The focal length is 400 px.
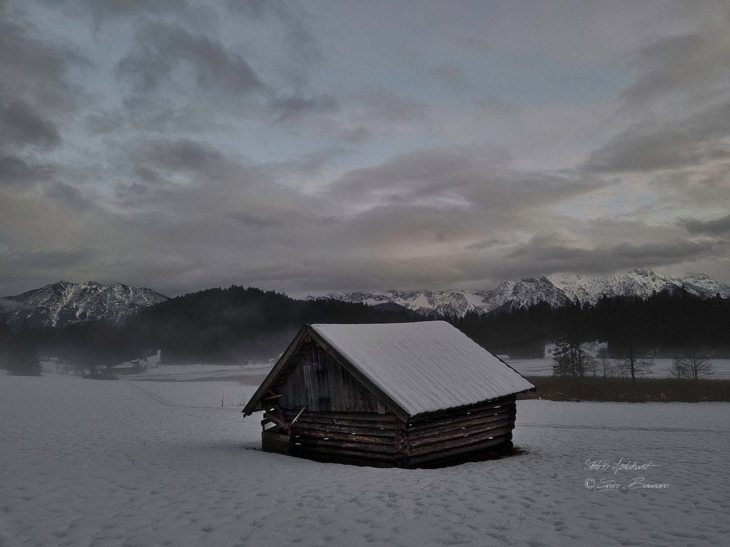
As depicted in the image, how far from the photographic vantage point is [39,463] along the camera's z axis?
13.4 meters

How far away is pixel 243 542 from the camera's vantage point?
687 cm

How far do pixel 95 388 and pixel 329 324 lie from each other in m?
55.1

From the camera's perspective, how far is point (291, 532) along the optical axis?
7309 mm

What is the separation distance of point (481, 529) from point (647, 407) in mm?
37443

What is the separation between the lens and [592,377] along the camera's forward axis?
62156mm

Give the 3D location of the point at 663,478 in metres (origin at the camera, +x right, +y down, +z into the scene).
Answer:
(8.56, 5.88, 11.51)

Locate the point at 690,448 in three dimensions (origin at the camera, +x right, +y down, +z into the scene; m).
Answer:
(13.87, 7.48, 17.08)

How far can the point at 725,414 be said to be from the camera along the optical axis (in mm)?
30406

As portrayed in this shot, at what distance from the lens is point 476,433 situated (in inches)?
612

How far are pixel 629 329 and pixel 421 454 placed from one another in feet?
188

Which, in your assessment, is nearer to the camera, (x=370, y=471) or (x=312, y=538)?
(x=312, y=538)

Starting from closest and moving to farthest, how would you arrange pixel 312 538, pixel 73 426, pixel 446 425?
pixel 312 538 → pixel 446 425 → pixel 73 426

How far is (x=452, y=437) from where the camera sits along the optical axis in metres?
14.5

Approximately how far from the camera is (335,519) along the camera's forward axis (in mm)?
7805

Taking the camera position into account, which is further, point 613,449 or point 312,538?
point 613,449

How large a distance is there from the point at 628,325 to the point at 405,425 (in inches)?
2427

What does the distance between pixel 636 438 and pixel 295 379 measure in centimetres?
1757

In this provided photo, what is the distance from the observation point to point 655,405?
3744 centimetres

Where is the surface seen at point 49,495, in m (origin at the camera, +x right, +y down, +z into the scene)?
(-7.54, 5.30, 9.59)

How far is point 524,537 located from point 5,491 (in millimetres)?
12018

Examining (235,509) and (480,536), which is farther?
(235,509)

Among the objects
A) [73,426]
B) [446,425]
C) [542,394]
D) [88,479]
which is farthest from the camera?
[542,394]
